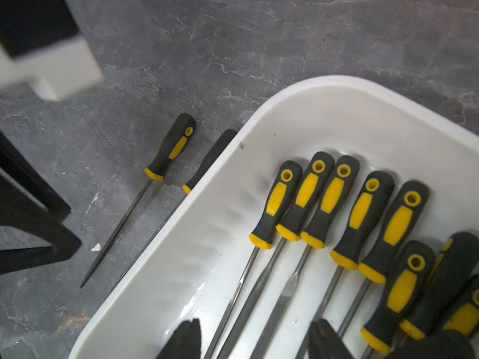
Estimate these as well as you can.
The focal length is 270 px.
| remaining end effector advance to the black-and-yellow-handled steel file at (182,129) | 6 inches. |
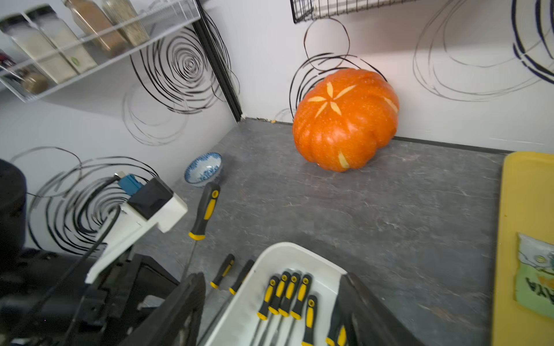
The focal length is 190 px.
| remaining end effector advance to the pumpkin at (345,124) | 12 inches. |
